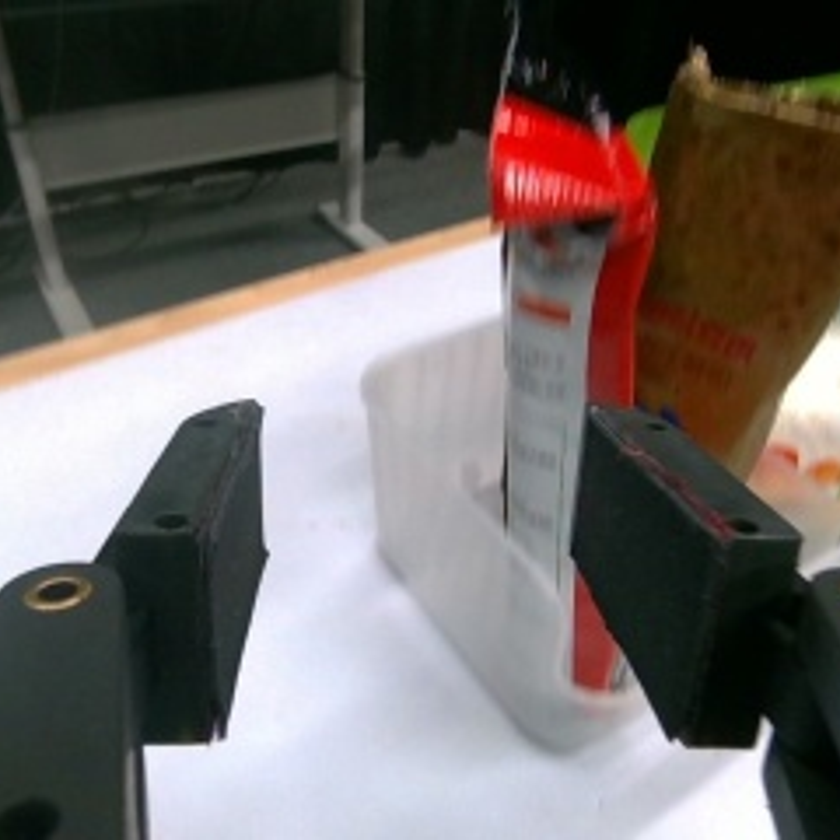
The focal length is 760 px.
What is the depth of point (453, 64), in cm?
236.3
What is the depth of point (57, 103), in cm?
175.0
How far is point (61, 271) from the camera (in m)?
1.702
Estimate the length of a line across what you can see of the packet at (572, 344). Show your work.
True size ≈ 17.6 cm
Endpoints: (572, 75), (572, 677)
Size in pixels = 677 - 75 = 602 px
